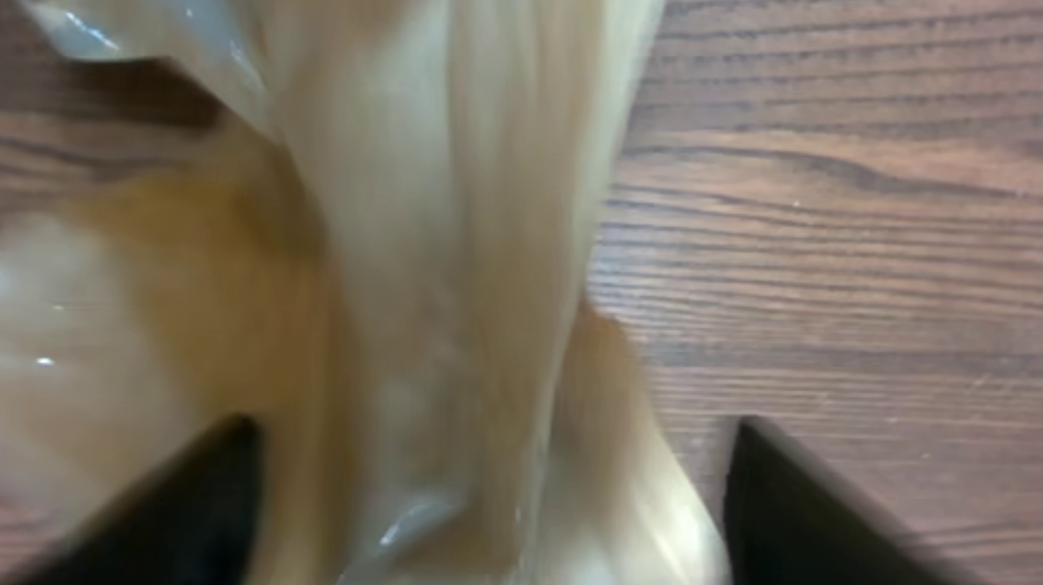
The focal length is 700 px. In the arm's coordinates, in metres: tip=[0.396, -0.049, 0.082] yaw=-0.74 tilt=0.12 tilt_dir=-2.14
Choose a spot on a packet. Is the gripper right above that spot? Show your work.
Packet: pixel (320, 281)
Spot straight below the gripper: (475, 173)
Gap right in the picture ≈ -0.039 m
Gap up in the picture ≈ -0.033 m
Picture right, in the arm's axes = (cos(yaw), sin(yaw)) = (cos(-0.74), sin(-0.74)) = (0.738, -0.674)
Picture up, in the arm's axes = (-sin(yaw), cos(yaw)) = (0.674, 0.738)
Move = gap right × picture right + gap up × picture up = -0.039 × (0.738, -0.674) + (-0.033) × (0.674, 0.738) = (-0.051, 0.002) m
Goal = tip + move = (0.396, -0.049) + (-0.051, 0.002) = (0.345, -0.047) m
Length of the move = √((-0.051)² + 0.002²) = 0.051 m
Lined up (within 0.02 m)? 0.051 ≥ 0.02, so no
